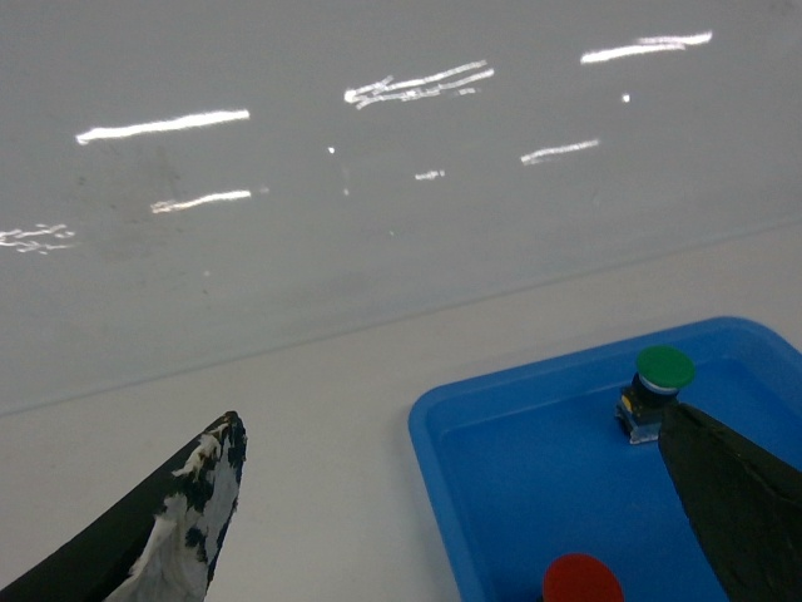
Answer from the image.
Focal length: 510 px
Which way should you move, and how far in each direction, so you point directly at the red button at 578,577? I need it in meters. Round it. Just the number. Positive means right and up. (0.08, -0.17)
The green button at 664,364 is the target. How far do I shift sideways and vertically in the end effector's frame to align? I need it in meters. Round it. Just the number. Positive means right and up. (0.17, -0.14)
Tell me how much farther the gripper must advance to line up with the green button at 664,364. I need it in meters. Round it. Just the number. 0.21
